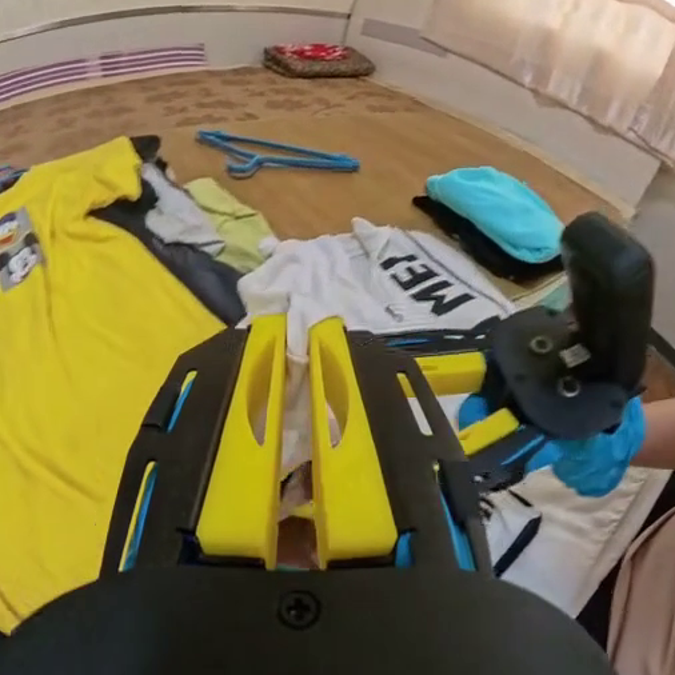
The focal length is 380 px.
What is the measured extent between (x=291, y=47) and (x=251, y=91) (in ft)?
2.018

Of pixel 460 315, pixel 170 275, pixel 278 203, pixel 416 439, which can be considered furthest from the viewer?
pixel 278 203

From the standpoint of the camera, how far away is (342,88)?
159.5cm

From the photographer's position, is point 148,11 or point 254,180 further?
point 148,11

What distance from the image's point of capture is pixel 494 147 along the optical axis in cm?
133.4

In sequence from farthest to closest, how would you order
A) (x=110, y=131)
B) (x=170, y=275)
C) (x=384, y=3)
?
(x=384, y=3)
(x=110, y=131)
(x=170, y=275)

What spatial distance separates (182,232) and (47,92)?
64.25 inches

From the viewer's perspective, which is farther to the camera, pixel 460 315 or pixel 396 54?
pixel 396 54

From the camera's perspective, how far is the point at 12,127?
0.975m

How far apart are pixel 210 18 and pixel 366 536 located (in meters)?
2.268

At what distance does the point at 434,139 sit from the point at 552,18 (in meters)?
0.919

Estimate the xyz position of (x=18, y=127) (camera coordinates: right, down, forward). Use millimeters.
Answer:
(-1220, -801, 977)

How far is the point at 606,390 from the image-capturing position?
159 mm

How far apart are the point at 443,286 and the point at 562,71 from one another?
4.817 feet

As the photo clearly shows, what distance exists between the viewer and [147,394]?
36.3 centimetres

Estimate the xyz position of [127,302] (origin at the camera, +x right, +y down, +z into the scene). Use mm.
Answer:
(-257, -42, 415)

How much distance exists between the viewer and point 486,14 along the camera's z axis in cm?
133.4

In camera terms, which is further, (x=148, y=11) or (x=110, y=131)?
(x=148, y=11)

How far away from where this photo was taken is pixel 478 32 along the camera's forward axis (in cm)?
140.8

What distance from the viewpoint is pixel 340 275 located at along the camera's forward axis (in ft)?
1.861

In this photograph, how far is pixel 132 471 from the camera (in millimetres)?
69

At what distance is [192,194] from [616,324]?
0.640m

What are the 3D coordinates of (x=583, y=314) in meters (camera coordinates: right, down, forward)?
(0.115, -0.010, 0.155)
